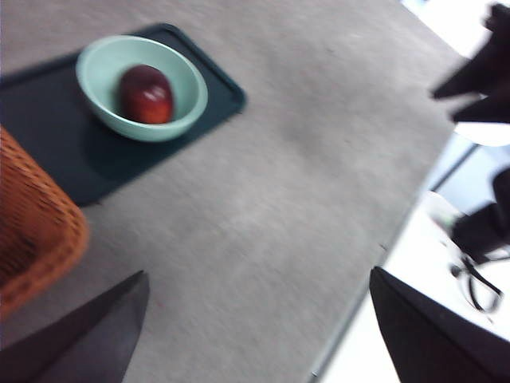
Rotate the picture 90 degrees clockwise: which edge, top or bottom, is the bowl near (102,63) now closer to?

top

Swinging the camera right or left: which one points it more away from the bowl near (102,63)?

right

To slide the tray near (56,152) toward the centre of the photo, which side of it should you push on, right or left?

left

